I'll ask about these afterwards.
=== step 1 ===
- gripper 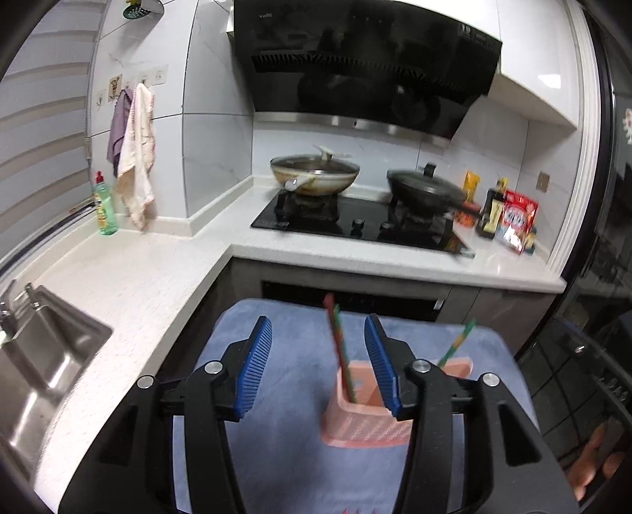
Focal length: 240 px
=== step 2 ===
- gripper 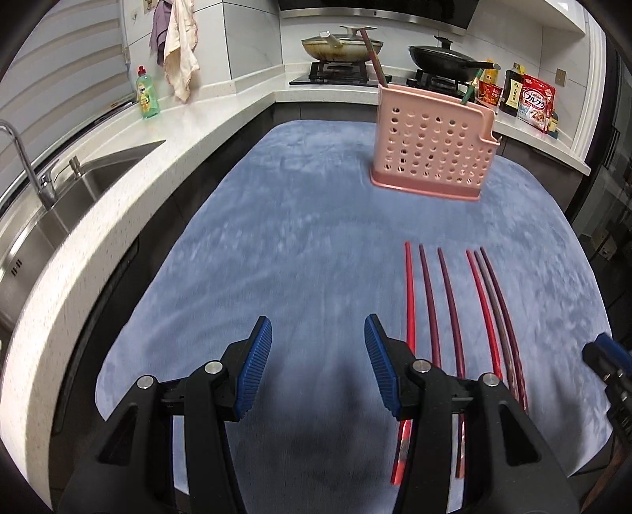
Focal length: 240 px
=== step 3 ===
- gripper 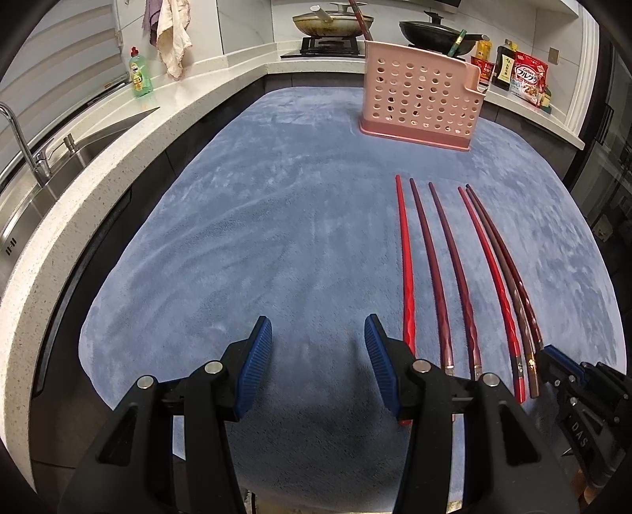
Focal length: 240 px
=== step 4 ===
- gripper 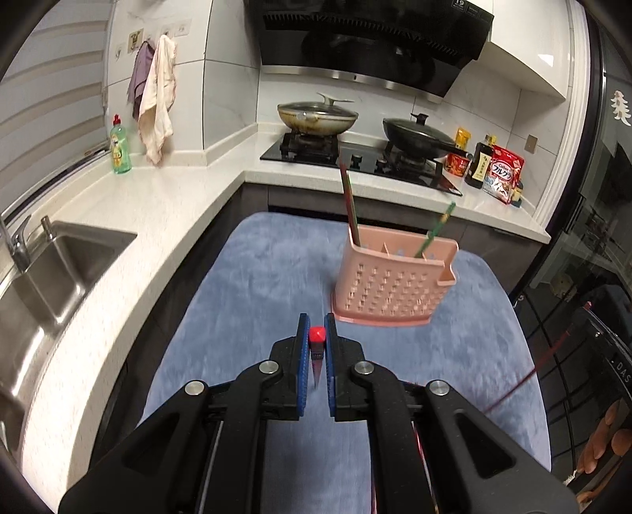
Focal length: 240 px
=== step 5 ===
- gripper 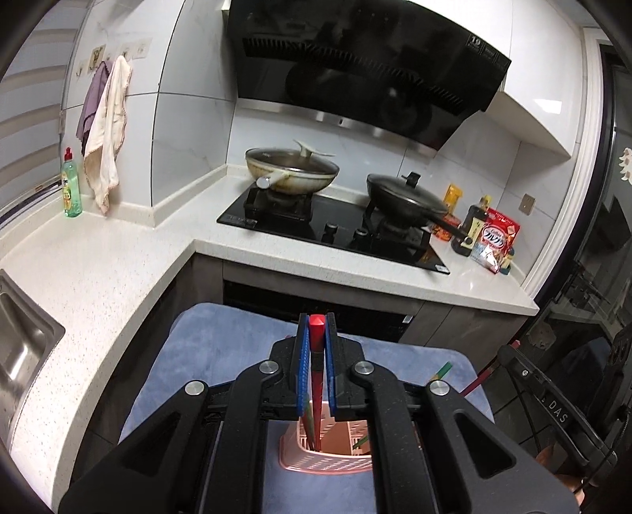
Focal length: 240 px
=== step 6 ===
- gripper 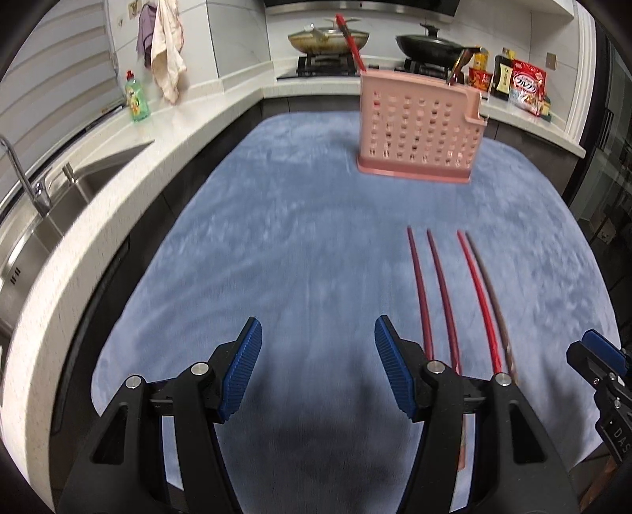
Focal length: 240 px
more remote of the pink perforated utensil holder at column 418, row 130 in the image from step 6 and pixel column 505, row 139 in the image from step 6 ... pixel column 505, row 139 in the image from step 6
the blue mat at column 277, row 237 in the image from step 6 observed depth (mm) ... 256
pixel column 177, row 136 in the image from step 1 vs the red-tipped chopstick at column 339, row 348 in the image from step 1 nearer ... red-tipped chopstick at column 339, row 348 in the image from step 1
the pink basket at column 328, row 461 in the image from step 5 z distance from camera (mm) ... 194
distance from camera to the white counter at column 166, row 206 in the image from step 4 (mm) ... 489
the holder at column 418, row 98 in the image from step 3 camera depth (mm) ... 262
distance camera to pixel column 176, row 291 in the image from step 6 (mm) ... 218
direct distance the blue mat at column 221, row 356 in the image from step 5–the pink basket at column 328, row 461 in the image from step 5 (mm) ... 265
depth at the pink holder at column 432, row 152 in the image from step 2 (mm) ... 278
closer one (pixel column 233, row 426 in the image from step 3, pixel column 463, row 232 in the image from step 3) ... pixel column 233, row 426 in the image from step 3
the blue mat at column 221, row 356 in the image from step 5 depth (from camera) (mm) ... 383
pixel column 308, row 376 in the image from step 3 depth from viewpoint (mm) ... 139
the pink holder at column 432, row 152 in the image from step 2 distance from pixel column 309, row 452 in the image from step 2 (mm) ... 354
